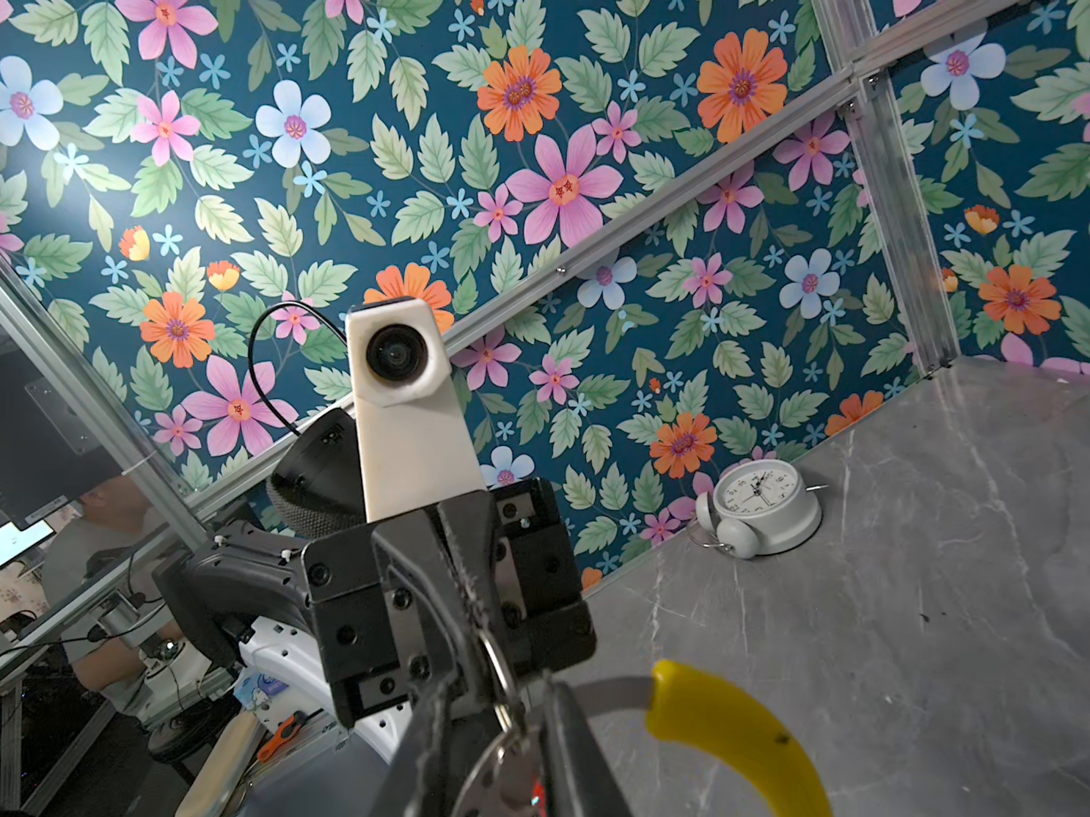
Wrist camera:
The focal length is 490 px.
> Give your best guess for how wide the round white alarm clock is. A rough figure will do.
5 inches.
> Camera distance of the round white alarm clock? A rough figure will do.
23 inches.
